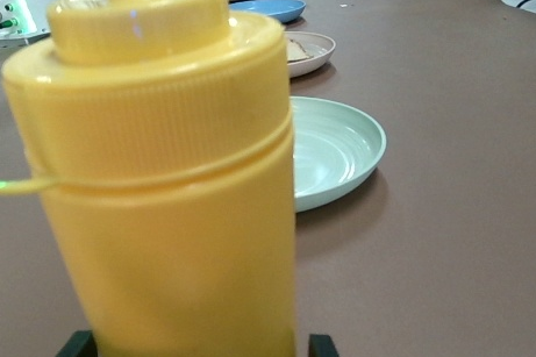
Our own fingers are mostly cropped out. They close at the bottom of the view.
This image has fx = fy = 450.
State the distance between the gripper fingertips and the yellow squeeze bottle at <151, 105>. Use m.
0.115 m
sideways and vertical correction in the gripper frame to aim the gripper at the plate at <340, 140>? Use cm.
right by 10.5 cm, then up by 7.5 cm
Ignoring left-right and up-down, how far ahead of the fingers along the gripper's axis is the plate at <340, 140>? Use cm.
24.0 cm
